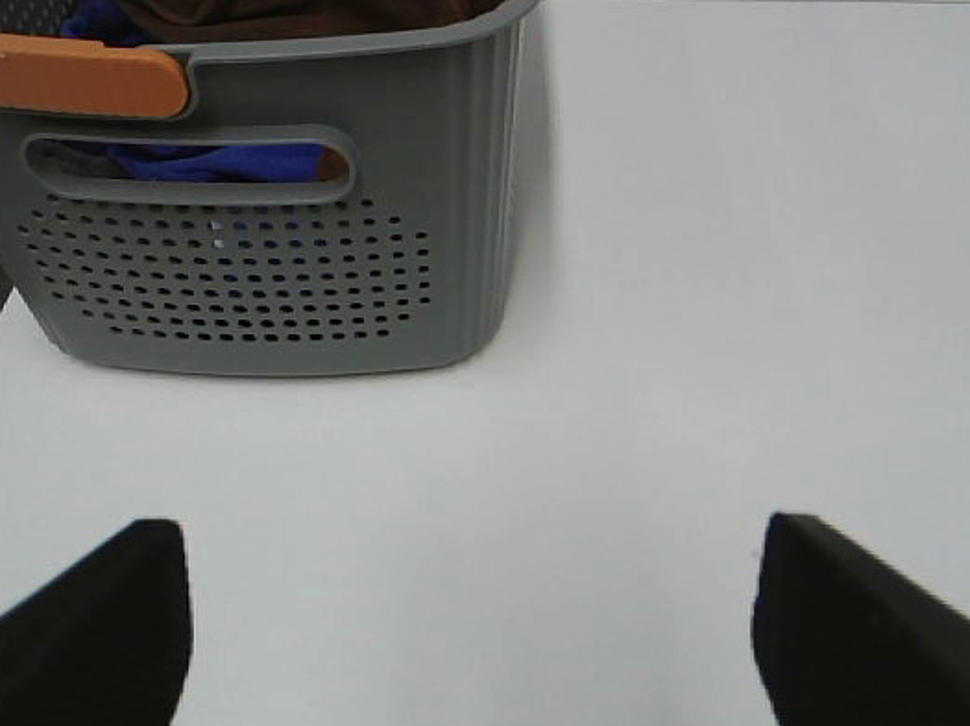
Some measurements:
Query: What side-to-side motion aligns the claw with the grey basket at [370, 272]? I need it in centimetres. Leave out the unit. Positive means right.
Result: -3.9
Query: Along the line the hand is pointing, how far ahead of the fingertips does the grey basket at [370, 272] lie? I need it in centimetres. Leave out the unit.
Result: 27.6
